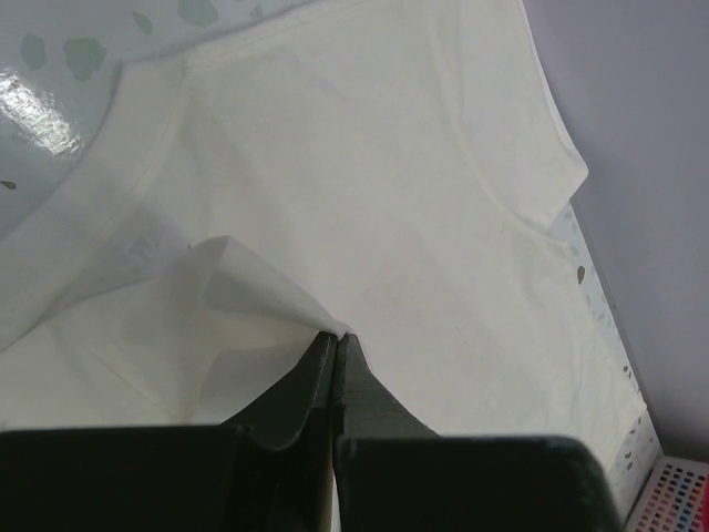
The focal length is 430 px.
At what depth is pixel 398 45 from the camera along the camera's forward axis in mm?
277

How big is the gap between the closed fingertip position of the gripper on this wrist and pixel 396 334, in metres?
0.170

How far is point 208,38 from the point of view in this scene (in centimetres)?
21.2

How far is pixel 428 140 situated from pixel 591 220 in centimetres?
23.6

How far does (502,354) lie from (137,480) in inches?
15.43

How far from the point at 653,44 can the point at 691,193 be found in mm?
130

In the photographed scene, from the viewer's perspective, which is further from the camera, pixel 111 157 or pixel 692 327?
pixel 692 327

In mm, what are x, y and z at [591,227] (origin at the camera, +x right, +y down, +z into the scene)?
(238, -44, 446)

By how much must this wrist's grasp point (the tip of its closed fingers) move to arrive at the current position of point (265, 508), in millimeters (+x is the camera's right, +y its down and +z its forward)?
(-3, 2, -100)

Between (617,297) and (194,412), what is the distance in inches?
18.45

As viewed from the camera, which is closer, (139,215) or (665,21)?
(139,215)

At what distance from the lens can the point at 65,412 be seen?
19.8 cm

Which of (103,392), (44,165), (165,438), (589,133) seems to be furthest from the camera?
(589,133)

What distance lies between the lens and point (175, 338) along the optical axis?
0.727ft

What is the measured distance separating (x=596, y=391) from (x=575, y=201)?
0.237 m

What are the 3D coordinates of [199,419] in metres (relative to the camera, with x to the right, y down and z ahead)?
(-0.088, 0.081, 0.233)

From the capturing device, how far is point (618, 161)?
0.375 m

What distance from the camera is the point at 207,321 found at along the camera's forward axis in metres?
0.228

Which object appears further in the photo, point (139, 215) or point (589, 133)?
point (589, 133)

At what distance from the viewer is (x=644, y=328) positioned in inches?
19.84

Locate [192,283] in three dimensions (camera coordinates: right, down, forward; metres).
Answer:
(-0.087, 0.007, 0.221)

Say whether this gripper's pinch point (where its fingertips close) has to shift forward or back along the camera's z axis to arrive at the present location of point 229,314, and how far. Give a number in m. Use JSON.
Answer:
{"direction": "forward", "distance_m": 0.082}

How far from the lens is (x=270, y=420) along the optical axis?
0.076 m

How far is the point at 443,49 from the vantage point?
0.981 feet

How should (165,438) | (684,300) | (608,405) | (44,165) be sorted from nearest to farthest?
(165,438) < (44,165) < (684,300) < (608,405)

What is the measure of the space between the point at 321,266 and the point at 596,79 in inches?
10.47

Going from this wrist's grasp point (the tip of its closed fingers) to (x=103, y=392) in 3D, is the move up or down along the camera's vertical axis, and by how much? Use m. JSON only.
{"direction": "down", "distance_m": 0.035}
